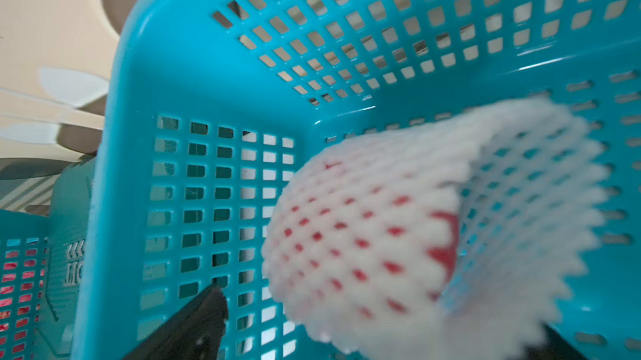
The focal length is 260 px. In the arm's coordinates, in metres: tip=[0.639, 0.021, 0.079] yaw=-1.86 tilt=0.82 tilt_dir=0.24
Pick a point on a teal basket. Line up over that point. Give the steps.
Teal basket: at (197, 57)
Spot straight below the gripper: (399, 271)
Gap right in the picture: about -0.073 m
Gap up in the picture: about 0.099 m
Picture right, in the arm's axes = (cos(yaw), sin(yaw)) = (cos(-1.86), sin(-1.86)) = (-0.285, -0.958)
Picture up, in the arm's axes = (-sin(yaw), cos(yaw)) = (0.958, -0.285)
Move = gap right * picture right + gap up * picture up = -0.073 * (-0.285, -0.958) + 0.099 * (0.958, -0.285) = (0.116, 0.042) m
Goal = tip + move = (0.639, 0.021) + (0.116, 0.042) = (0.755, 0.063) m
Length of the move = sqrt(0.116^2 + 0.042^2) = 0.123 m
Lined up before the move (within 0.02 m)? 0.123 >= 0.02, so no
